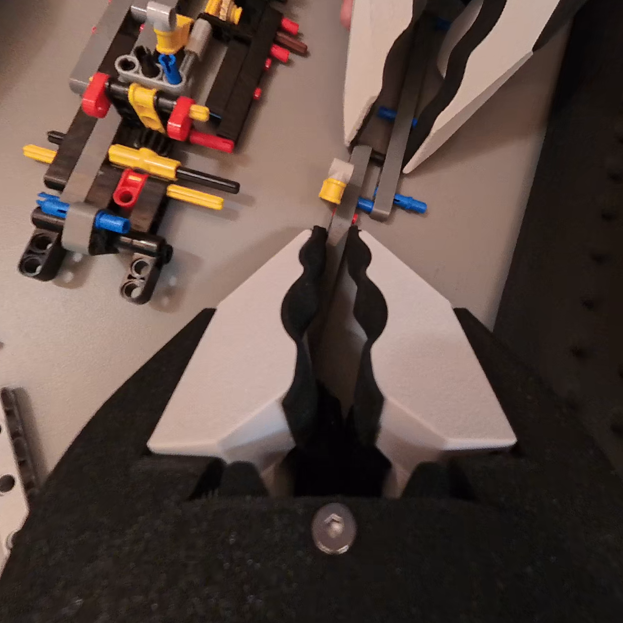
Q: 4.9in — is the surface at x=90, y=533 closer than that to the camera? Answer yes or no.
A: yes
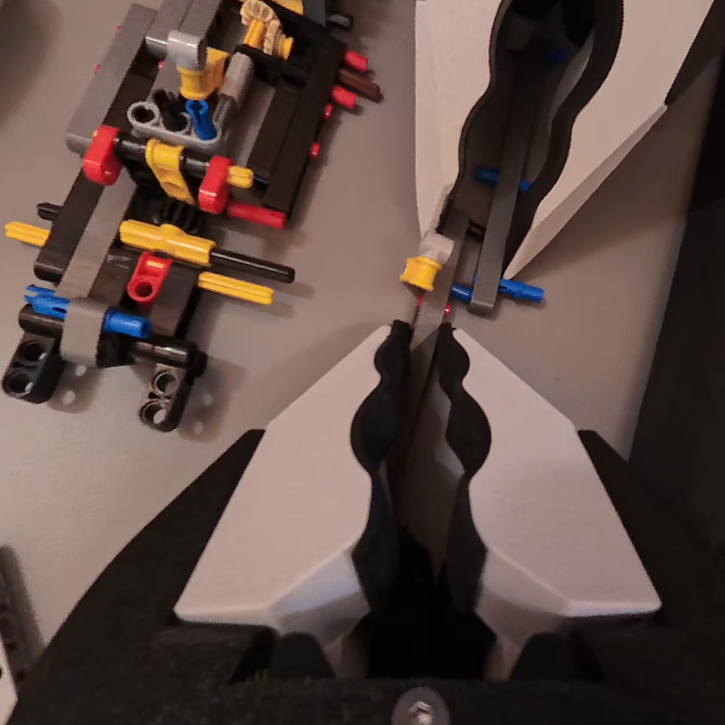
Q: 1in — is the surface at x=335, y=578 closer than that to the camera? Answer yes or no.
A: no
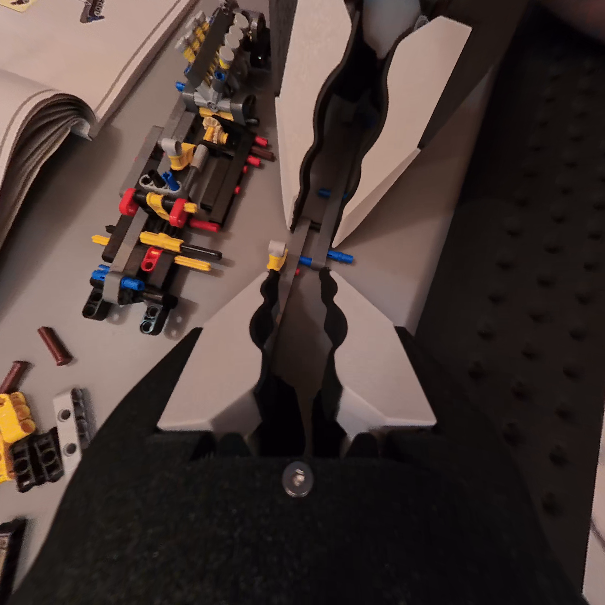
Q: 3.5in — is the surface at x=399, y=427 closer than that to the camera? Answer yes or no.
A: yes
